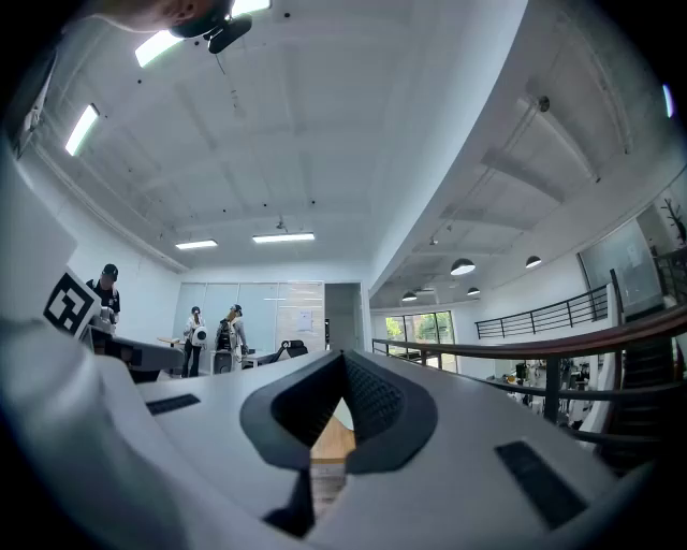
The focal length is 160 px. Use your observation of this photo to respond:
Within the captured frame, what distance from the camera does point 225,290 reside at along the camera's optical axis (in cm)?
349.7

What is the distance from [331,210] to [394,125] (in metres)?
2.014

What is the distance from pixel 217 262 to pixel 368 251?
162.46 inches

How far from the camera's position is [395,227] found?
6.814 ft

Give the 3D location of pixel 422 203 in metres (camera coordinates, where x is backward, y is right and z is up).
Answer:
(-1.332, 0.711, 0.603)

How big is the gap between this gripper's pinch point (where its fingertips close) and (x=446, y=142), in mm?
1449

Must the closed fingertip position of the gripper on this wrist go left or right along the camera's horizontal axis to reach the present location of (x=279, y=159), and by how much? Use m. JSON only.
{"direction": "left", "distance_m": 1.063}

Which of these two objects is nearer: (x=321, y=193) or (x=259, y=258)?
(x=321, y=193)

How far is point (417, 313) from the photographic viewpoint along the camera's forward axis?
6276 mm

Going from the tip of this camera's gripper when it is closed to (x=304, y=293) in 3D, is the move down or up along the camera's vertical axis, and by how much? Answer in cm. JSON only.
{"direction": "down", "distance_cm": 51.3}

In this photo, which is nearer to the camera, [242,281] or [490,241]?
[242,281]

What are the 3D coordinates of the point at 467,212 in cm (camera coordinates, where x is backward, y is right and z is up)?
(-329.5, 303.5, 141.5)

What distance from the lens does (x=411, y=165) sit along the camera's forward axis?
148.3cm

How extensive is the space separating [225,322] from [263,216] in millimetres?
2244

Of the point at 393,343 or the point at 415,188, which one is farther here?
the point at 393,343

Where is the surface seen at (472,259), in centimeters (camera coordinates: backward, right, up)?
(-485.8, 457.2, 35.4)

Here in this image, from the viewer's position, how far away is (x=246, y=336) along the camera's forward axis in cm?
314.0

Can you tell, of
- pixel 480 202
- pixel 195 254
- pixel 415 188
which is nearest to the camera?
pixel 415 188

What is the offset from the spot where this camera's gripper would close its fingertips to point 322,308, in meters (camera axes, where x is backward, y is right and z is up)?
(-3.439, -0.493, -0.837)

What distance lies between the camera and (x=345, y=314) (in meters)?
6.276

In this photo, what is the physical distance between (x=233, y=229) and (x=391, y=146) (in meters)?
3.791

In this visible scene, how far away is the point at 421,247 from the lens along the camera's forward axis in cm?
446.3

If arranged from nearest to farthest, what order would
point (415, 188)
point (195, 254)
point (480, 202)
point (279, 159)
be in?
point (415, 188) → point (279, 159) → point (480, 202) → point (195, 254)

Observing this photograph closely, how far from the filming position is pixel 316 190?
2876 mm

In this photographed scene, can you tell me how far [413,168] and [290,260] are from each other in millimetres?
3341

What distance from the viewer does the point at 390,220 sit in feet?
7.516

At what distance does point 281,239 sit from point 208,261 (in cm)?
289.2
